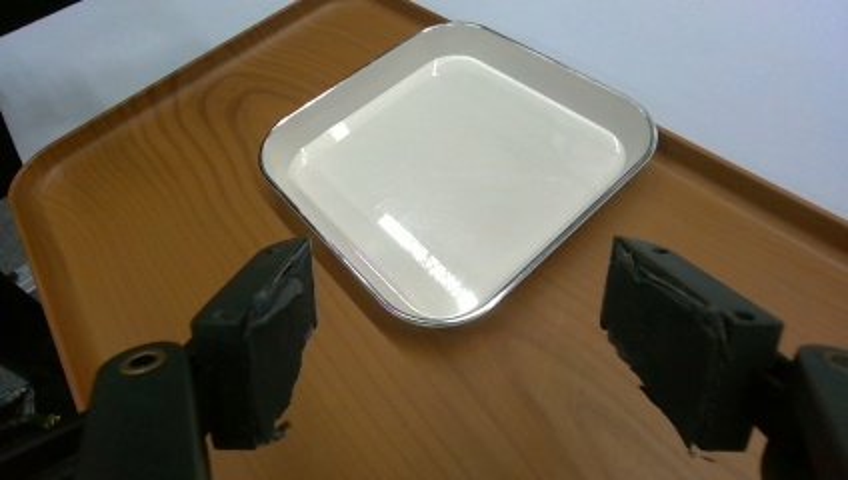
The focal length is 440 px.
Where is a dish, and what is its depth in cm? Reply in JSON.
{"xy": [455, 157], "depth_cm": 22.5}
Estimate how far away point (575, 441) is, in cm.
14.9
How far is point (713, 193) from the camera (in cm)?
19.0
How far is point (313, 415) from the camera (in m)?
0.169
